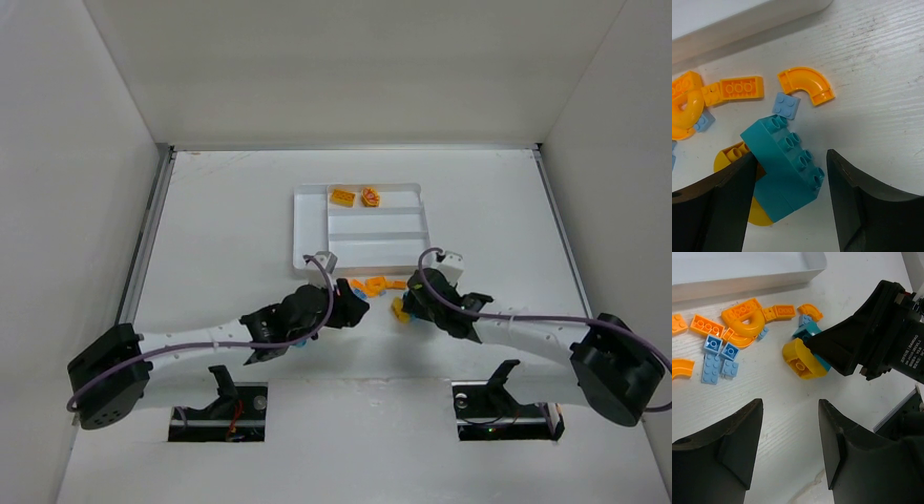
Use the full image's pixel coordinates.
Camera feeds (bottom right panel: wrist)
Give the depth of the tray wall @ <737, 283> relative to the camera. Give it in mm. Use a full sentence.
Seen from the camera, the tray wall @ <737, 283> lies at a depth of 227 mm.
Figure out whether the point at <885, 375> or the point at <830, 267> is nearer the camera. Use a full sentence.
Of the point at <830, 267> and the point at <885, 375>, the lower depth value goes to the point at <830, 267>.
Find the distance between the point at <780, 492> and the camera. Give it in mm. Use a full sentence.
The point at <780, 492> sits 251 mm from the camera.
